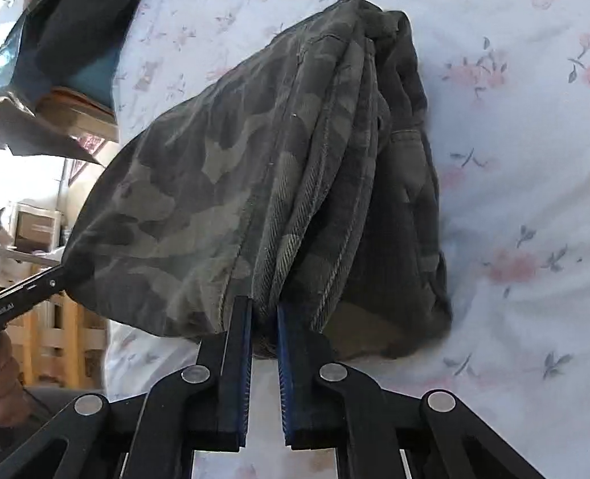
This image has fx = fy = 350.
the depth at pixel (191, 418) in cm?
around 7.3 centimetres
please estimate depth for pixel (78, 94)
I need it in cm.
around 49.6 centimetres
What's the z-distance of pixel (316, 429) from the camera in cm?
around 7.2 centimetres
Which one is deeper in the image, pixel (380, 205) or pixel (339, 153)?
pixel (380, 205)
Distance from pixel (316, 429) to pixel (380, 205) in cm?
around 14.5 centimetres
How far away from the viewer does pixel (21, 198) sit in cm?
around 191.8 centimetres
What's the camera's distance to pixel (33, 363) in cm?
around 133.2 centimetres
